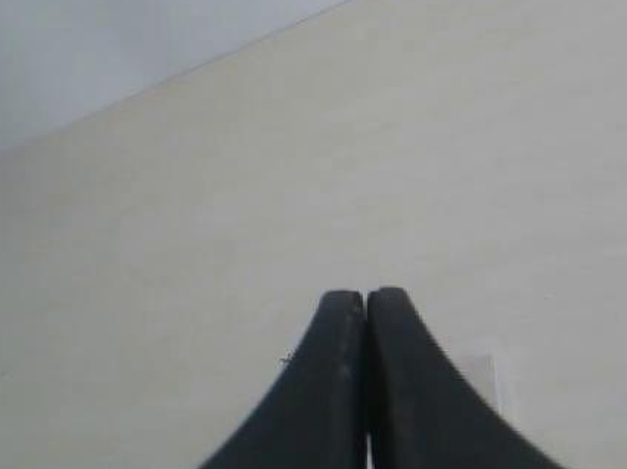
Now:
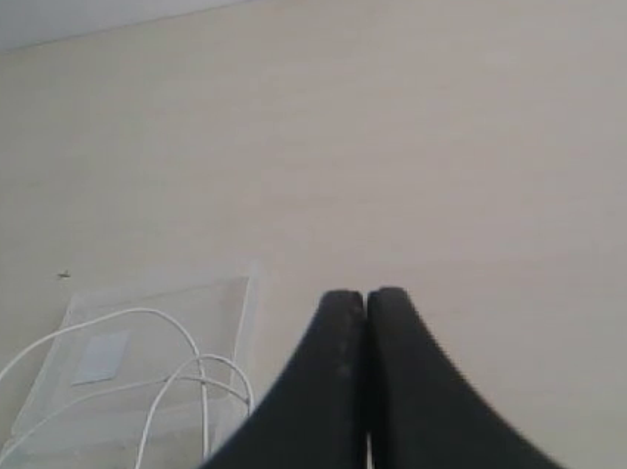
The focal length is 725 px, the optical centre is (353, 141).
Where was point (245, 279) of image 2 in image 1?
[484, 353]
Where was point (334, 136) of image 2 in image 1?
[532, 154]
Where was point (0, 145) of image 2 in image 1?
[181, 200]
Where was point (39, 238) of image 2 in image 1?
[251, 310]
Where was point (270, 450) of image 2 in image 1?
on the gripper
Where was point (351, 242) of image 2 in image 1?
[596, 298]
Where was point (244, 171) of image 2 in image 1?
[441, 211]
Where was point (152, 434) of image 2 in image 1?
out of view
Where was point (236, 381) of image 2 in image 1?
out of view
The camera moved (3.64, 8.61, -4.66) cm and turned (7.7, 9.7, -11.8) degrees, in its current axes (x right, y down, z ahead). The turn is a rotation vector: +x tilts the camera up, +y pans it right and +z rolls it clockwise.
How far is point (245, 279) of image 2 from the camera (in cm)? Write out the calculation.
Match in image 1: (484, 353)
Lens distortion: small
With the camera's turn undone = (484, 353) rotated by (-7.7, -9.7, 11.8) degrees = (306, 471)
Disparity in y = 471 - 279 = 192 px
Pixels from centre = 471 - 141 = 330 px
Depth = (focal length × move down - pixels from centre × move ahead) / disparity = (725 × 8.61 - 330 × (-4.66)) / 192 = (6242.25 - (-1537.8)) / 192 = 7780.05 / 192 = 40.5 cm
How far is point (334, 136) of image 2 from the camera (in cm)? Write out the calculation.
Match in image 1: (532, 154)
Lens distortion: small
With the camera's turn undone = (532, 154) rotated by (-7.7, -9.7, 11.8) degrees = (392, 274)
Disparity in y = 274 - 136 = 138 px
Pixels from centre = 274 - 141 = 133 px
Depth = (focal length × move down - pixels from centre × move ahead) / disparity = (725 × 8.61 - 133 × (-4.66)) / 138 = (6242.25 - (-619.78)) / 138 = 6862.03 / 138 = 49.7 cm
